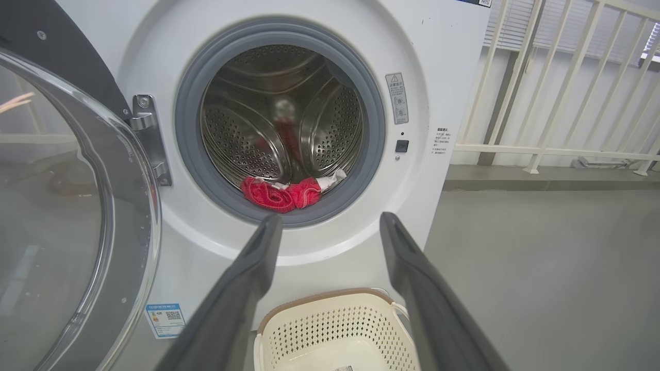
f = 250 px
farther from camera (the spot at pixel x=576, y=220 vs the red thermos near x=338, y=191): not in the image
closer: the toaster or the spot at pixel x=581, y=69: not in the image
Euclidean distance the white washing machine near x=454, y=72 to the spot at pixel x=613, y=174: 2088 mm
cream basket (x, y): x=330, y=321
